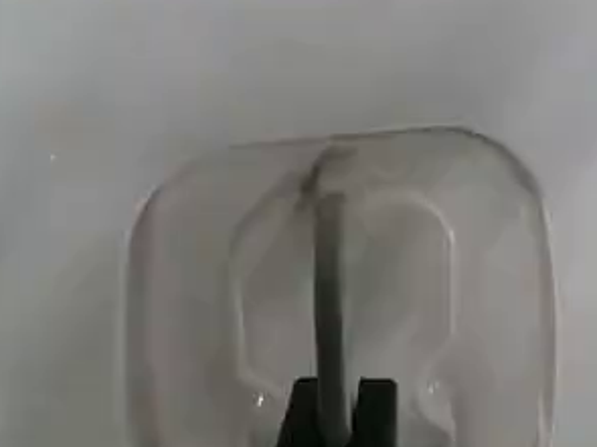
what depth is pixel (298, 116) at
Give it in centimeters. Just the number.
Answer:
16.1
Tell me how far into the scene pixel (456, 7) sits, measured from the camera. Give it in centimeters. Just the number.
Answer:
15.5
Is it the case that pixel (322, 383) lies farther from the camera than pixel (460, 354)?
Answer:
No
